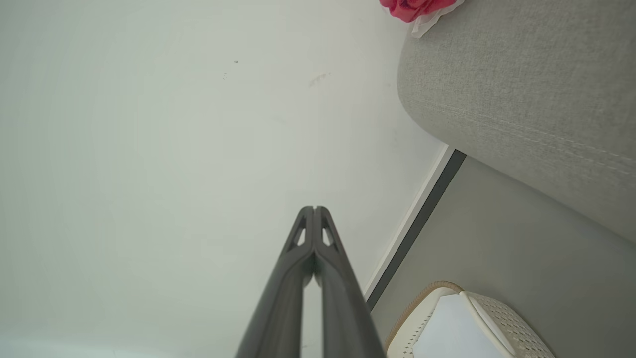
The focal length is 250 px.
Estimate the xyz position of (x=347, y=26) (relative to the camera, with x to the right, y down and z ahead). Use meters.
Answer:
(0.063, -0.336, 0.466)

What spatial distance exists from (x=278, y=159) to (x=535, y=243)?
546mm

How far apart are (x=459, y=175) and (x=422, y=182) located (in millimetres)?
98

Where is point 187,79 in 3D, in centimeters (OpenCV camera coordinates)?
(-25.6, -23.7, 48.0)

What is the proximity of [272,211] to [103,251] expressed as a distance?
1.544 feet

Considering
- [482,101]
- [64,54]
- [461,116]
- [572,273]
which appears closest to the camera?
[482,101]

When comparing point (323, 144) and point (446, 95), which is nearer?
point (446, 95)

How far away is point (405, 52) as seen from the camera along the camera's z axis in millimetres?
357

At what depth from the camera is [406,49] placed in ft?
1.163

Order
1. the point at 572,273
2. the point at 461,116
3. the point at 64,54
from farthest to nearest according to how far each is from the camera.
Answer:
the point at 64,54, the point at 572,273, the point at 461,116

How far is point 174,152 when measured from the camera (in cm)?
54.3

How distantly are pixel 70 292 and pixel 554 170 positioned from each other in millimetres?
1080

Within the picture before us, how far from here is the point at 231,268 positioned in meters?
0.707

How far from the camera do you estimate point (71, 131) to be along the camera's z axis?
1.617ft

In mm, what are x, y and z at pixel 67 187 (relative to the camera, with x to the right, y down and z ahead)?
(-578, -25, 545)

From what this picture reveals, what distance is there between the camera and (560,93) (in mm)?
147

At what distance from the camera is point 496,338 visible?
31.7 centimetres

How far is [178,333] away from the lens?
0.813 m

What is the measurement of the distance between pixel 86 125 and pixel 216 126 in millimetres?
267

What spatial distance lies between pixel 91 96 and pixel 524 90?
0.687m

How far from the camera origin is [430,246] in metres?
0.683

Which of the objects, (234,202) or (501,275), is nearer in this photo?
(501,275)
